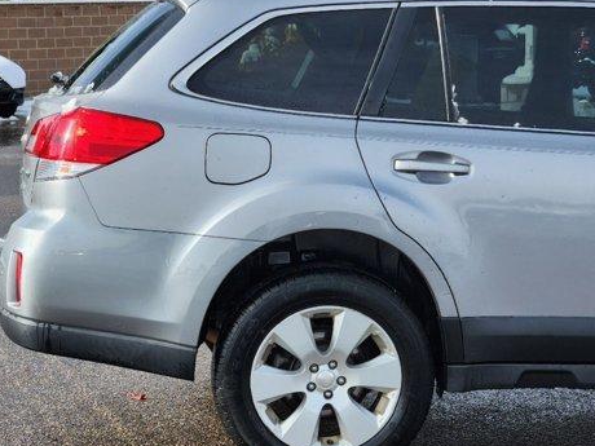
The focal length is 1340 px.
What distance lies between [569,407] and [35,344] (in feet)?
7.60

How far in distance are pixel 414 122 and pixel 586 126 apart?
24.3 inches

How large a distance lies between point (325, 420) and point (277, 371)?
29 centimetres

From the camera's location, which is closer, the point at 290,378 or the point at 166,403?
the point at 290,378

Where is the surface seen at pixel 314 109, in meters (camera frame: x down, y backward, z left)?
(-0.39, -4.65, -0.06)

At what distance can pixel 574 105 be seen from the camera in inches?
187

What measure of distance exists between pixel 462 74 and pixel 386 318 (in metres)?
0.90

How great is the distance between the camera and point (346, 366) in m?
4.61

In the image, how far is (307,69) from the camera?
4.68 m

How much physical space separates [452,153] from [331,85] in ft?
1.59

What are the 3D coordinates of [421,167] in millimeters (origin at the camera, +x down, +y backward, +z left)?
(-189, -4558, -419)

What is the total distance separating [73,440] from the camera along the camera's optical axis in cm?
515

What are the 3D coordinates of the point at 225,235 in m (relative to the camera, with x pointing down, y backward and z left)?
(0.04, -4.52, 0.24)

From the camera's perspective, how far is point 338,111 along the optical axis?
4.64 m

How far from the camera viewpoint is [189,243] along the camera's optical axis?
4541mm

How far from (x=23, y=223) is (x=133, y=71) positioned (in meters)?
0.66

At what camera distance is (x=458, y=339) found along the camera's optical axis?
4.64m

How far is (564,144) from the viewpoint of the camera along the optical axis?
15.3 ft

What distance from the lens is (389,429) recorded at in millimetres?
4630

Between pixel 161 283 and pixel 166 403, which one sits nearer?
pixel 161 283
